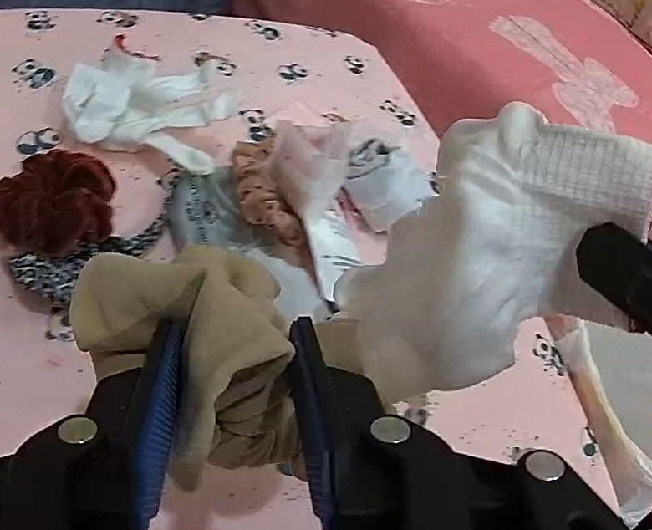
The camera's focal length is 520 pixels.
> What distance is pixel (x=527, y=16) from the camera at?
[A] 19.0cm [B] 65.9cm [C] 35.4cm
B
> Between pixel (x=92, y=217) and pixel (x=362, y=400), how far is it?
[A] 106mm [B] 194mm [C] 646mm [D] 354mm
B
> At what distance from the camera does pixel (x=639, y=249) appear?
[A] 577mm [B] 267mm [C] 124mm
C
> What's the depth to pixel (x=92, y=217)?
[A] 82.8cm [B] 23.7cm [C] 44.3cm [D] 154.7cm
B
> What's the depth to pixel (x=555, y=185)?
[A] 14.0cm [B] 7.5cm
A
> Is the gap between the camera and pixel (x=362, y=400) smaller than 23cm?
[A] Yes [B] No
A
